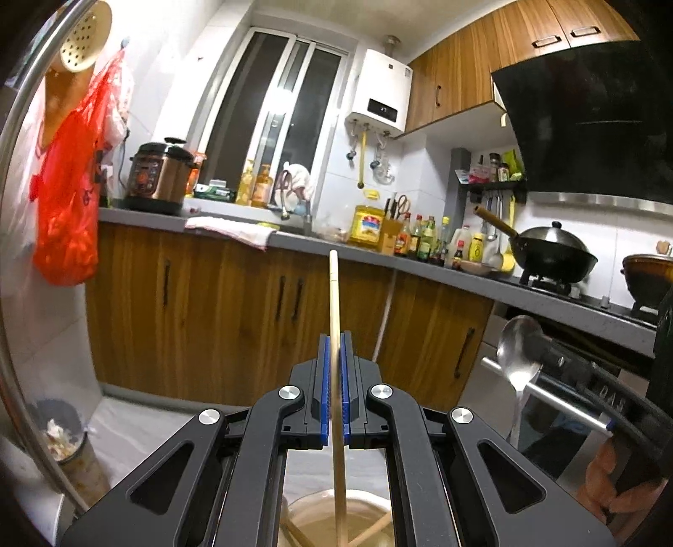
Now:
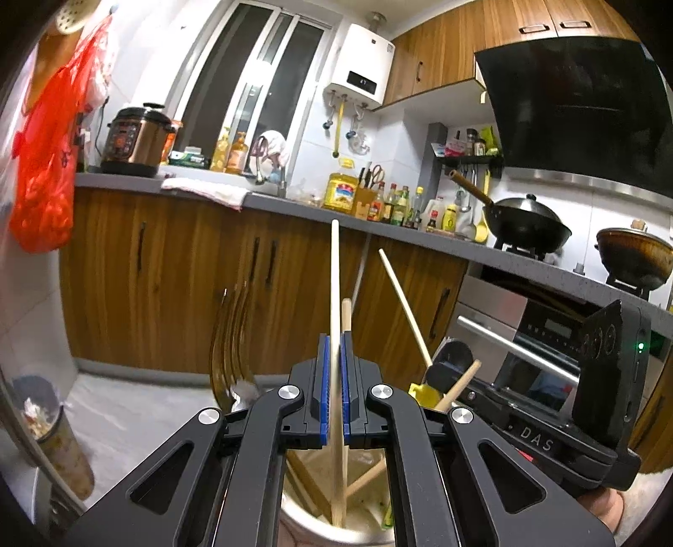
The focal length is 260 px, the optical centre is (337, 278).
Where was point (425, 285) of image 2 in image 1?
[450, 323]
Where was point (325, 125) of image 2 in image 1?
[348, 155]
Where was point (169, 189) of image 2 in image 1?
[193, 229]
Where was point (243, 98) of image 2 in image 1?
[266, 129]
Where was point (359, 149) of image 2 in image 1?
[383, 178]
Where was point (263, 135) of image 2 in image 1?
[287, 169]
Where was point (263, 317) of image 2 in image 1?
[289, 353]
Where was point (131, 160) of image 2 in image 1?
[154, 196]
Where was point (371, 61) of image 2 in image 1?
[389, 87]
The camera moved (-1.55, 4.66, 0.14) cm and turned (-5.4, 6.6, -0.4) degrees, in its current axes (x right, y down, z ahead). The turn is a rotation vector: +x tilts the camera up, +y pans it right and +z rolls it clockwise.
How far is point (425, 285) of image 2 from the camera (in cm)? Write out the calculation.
In image 1: (450, 323)
Lens distortion: too large to triangulate
Depth: about 75.3 cm
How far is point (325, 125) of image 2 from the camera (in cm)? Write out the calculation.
In image 1: (348, 155)
Lens distortion: too large to triangulate
Depth: about 134.4 cm
